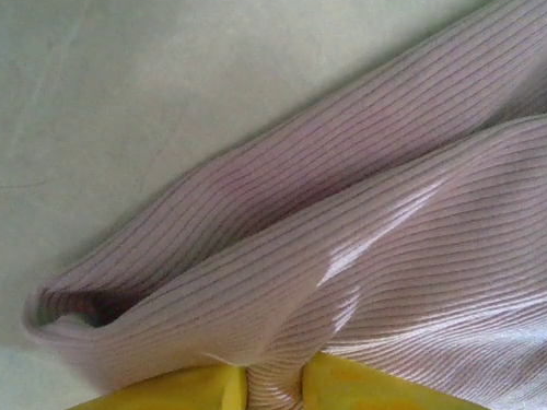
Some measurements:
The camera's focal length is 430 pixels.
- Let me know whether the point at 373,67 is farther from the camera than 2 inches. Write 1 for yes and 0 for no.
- 1
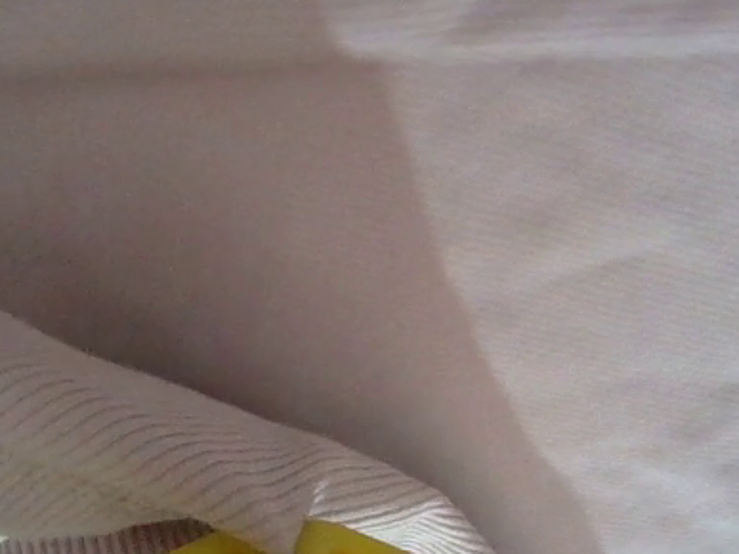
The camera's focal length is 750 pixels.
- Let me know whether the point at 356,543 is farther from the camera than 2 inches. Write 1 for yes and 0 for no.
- 1
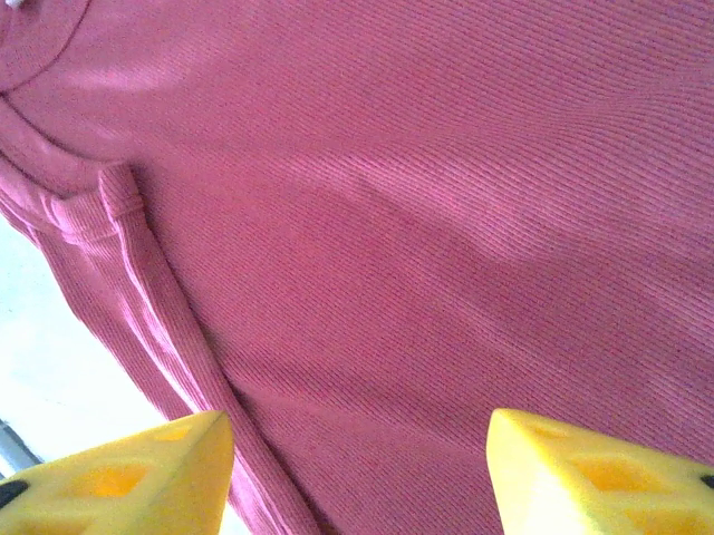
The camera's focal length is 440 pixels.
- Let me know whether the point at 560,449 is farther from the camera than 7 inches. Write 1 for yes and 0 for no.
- 0
